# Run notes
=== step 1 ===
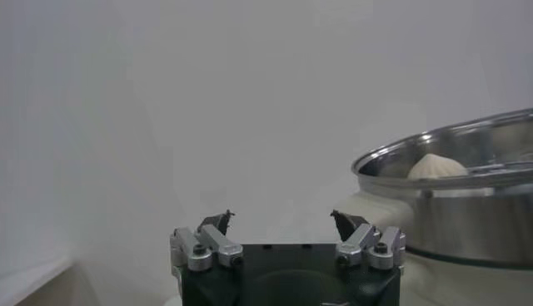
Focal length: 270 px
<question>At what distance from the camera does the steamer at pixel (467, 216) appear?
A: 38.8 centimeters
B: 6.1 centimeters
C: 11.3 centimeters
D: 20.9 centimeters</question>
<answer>D</answer>
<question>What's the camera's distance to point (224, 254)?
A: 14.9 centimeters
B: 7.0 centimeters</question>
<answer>A</answer>
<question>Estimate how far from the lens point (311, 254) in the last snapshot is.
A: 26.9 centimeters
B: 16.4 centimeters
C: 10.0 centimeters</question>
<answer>B</answer>
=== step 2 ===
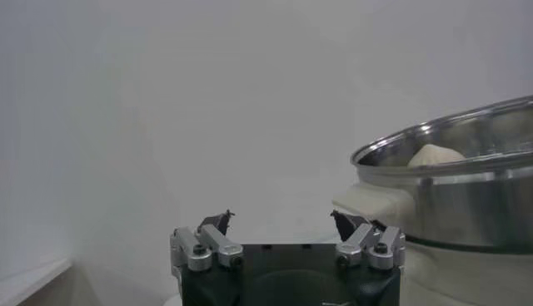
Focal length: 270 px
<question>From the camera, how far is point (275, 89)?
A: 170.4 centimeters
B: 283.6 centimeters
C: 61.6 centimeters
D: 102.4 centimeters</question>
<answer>C</answer>
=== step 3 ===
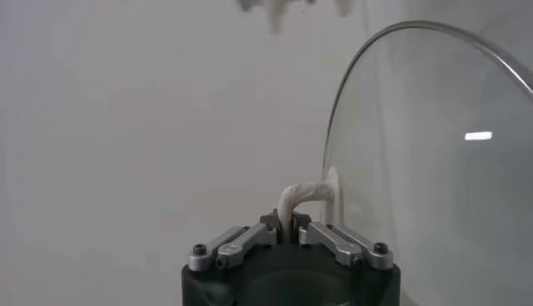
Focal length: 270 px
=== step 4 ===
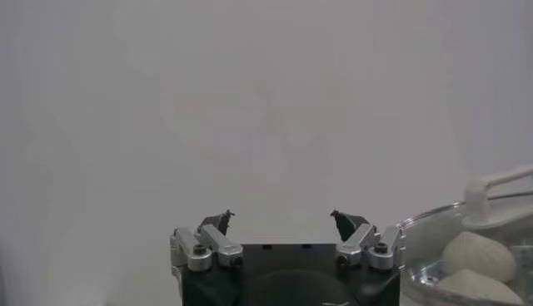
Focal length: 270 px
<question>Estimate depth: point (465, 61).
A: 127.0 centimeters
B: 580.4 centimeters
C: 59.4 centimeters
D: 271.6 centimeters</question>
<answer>C</answer>
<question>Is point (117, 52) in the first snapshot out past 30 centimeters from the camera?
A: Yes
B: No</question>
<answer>A</answer>
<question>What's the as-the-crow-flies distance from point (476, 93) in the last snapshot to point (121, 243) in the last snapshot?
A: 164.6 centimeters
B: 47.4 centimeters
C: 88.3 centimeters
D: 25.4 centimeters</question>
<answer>C</answer>
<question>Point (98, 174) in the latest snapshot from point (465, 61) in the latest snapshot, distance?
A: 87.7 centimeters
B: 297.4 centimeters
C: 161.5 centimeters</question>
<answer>A</answer>
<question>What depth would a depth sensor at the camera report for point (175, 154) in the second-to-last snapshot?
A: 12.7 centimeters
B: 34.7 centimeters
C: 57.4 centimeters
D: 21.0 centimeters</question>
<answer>C</answer>
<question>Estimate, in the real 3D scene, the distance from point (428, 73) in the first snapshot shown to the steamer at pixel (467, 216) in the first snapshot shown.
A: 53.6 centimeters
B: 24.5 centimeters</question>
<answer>A</answer>
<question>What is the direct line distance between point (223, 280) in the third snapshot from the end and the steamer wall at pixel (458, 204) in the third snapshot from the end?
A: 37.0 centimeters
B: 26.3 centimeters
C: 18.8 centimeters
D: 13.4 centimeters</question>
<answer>C</answer>
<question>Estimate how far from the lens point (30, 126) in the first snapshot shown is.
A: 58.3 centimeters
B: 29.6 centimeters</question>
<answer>A</answer>
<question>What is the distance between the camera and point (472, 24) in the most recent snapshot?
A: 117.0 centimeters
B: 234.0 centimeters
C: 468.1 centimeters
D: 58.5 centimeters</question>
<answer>D</answer>
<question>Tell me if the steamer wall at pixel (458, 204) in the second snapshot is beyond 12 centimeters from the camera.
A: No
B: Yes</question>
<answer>B</answer>
